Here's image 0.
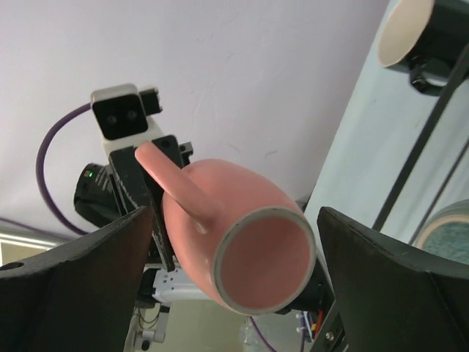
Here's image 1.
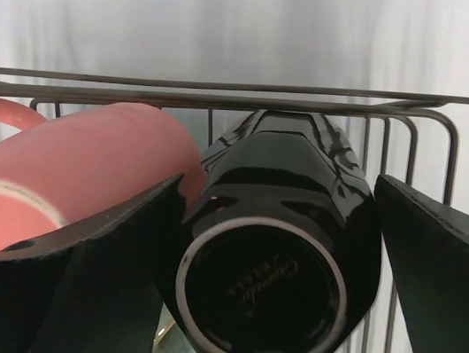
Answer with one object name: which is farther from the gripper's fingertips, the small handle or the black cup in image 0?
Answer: The black cup
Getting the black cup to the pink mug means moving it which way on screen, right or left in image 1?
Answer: Left
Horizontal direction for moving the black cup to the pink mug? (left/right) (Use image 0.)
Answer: Left
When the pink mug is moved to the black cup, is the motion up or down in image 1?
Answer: Down
